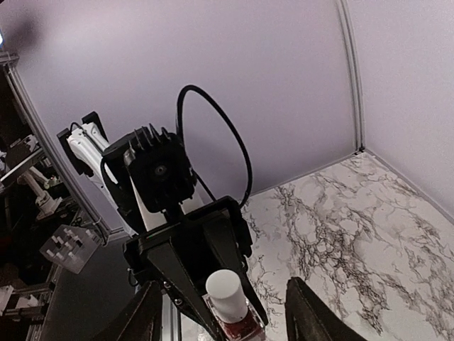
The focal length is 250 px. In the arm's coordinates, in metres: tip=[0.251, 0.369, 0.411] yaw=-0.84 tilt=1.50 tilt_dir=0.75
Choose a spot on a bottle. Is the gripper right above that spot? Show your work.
Bottle: pixel (238, 320)
Where the gripper would land: (225, 296)
Error right in the picture ~ 0.000 m
Error up in the picture ~ 0.000 m
Picture right, in the arm's axes = (cos(yaw), sin(yaw)) = (cos(-0.84), sin(-0.84)) = (0.667, -0.745)
Picture up, in the arm's axes = (-sin(yaw), cos(yaw)) = (0.745, 0.667)
Move = error right * picture right + error up * picture up = 0.000 * (0.667, -0.745) + 0.000 * (0.745, 0.667) = (0.000, 0.000) m
New position = tip + move = (0.251, 0.369) + (0.000, 0.000) = (0.251, 0.369) m
Length of the move = sqrt(0.000**2 + 0.000**2) = 0.000 m
Lined up (within 0.02 m)? 0.000 < 0.02, so yes
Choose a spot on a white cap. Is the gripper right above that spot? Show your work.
White cap: pixel (224, 289)
Where the gripper would land: (225, 296)
Error right in the picture ~ 0.001 m
Error up in the picture ~ 0.002 m
Picture right, in the arm's axes = (cos(yaw), sin(yaw)) = (cos(-0.84), sin(-0.84)) = (0.667, -0.745)
Picture up, in the arm's axes = (-sin(yaw), cos(yaw)) = (0.745, 0.667)
Move = error right * picture right + error up * picture up = 0.001 * (0.667, -0.745) + 0.002 * (0.745, 0.667) = (0.002, 0.001) m
New position = tip + move = (0.251, 0.369) + (0.002, 0.001) = (0.253, 0.370) m
Length of the move = sqrt(0.002**2 + 0.001**2) = 0.002 m
Lined up (within 0.02 m)? 0.002 < 0.02, so yes
